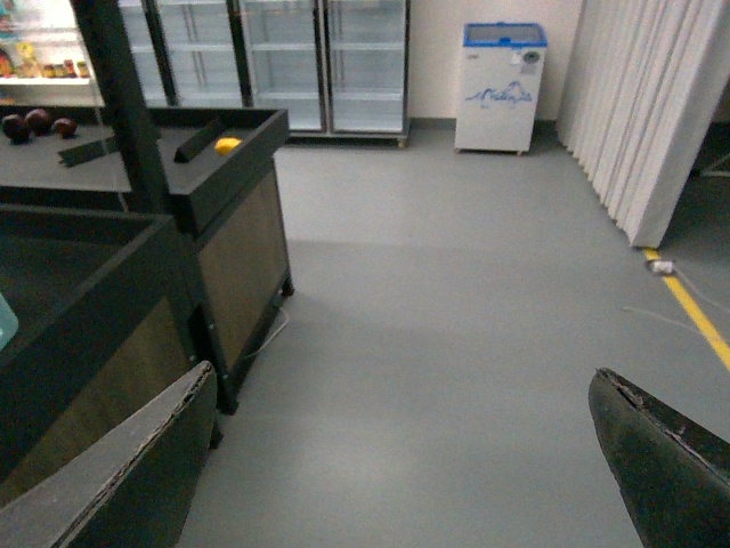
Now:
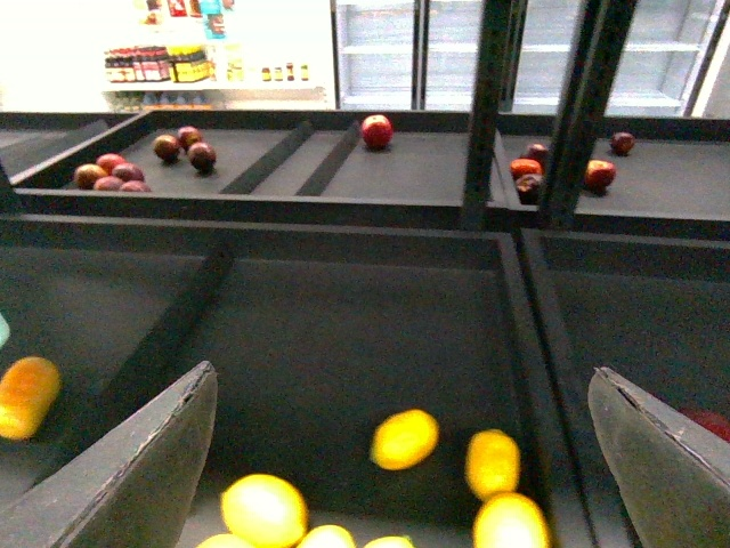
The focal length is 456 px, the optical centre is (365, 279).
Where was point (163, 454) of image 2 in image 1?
on the gripper
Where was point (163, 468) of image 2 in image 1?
on the gripper
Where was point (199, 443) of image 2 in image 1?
on the gripper
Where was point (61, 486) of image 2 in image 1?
on the gripper
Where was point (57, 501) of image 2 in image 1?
on the gripper
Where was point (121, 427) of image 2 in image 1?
on the gripper
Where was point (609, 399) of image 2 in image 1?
on the gripper
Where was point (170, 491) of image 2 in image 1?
on the gripper
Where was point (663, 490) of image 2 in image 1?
on the gripper
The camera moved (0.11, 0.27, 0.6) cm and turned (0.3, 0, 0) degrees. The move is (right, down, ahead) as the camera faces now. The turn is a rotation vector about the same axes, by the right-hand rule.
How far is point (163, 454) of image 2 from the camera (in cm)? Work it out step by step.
Same point in image 1: it moves with the camera, so can't triangulate
Depth by eye ~ 7.6 cm
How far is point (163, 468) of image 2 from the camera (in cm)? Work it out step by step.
Same point in image 1: it moves with the camera, so can't triangulate
Depth by eye ~ 7.6 cm
